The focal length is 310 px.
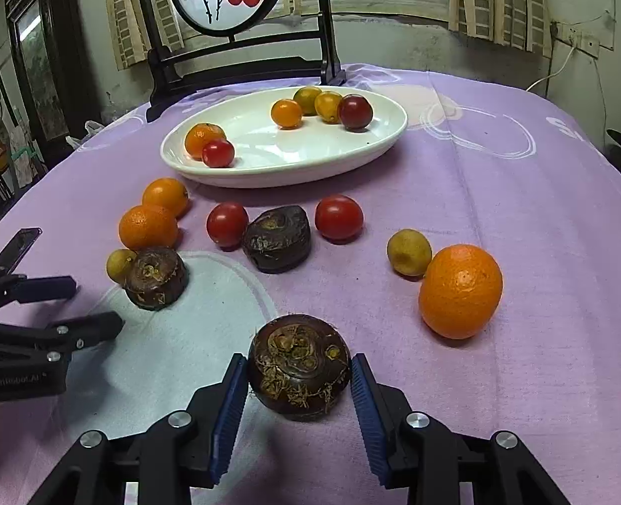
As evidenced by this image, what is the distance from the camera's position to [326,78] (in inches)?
16.51

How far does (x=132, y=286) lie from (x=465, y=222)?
23.0cm

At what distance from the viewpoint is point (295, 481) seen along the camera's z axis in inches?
3.98

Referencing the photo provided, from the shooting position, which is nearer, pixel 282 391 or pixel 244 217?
pixel 282 391

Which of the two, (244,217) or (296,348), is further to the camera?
(244,217)

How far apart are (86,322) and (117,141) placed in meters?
0.430

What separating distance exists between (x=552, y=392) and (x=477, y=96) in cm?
45.5

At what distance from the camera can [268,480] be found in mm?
102

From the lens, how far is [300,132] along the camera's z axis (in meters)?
0.328

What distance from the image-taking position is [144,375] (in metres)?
0.142

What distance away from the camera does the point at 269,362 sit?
0.355 feet

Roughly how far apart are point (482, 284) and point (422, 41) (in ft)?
3.537

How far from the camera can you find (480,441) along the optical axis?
6.5 cm

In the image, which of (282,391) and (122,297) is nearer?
(282,391)

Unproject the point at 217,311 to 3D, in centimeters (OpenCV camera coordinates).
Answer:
(-5.4, 3.4, 16.9)

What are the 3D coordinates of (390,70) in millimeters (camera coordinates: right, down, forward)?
(153, -348, 497)

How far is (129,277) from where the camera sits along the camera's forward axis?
0.172 m

